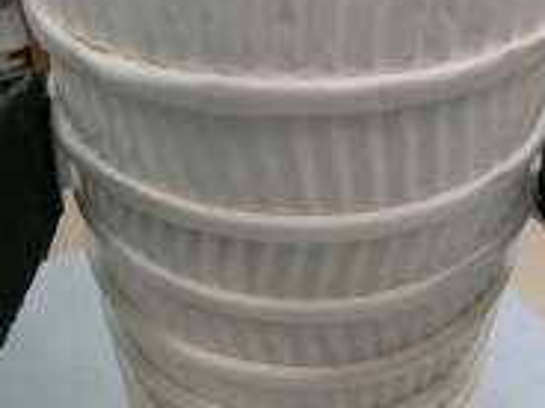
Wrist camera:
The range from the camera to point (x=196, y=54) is 65 millimetres.
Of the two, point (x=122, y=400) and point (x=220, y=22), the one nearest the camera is point (x=220, y=22).
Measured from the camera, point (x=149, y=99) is 68 millimetres away.
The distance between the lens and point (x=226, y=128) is 69 millimetres.
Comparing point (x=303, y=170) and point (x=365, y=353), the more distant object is point (x=365, y=353).
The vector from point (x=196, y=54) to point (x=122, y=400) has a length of 322 millimetres.
